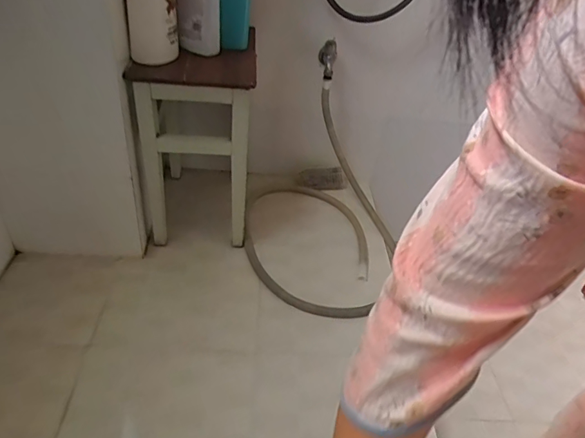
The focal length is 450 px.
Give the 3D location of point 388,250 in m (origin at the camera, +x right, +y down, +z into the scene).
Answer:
(0.236, 0.076, 1.111)

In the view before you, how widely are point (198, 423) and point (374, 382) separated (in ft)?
1.642

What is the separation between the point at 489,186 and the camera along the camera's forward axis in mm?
243

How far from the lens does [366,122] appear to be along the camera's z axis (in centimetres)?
117.2

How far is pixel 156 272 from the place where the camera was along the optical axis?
96.8cm

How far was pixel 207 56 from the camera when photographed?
0.931 metres

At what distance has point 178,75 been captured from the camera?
2.876ft

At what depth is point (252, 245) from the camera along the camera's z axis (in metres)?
1.063

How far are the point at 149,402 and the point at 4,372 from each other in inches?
9.62

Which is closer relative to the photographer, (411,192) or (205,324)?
(205,324)

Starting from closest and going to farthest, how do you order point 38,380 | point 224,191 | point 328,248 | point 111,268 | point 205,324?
point 38,380
point 205,324
point 111,268
point 328,248
point 224,191

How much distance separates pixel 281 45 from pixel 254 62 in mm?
180

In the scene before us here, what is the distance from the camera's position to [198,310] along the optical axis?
2.951 feet

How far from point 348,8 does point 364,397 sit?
97.2 cm

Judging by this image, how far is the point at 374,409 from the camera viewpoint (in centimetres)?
31.7

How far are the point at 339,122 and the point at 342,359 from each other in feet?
1.935

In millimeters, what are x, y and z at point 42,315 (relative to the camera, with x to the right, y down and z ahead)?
(-472, 183, 857)

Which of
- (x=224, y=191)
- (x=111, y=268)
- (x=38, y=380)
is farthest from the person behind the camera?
(x=224, y=191)

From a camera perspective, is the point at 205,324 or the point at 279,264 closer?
the point at 205,324

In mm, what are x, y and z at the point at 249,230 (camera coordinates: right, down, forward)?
(-102, 27, 1081)

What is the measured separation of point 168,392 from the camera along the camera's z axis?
2.464ft

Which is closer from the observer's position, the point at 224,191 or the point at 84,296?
the point at 84,296

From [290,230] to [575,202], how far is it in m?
0.937
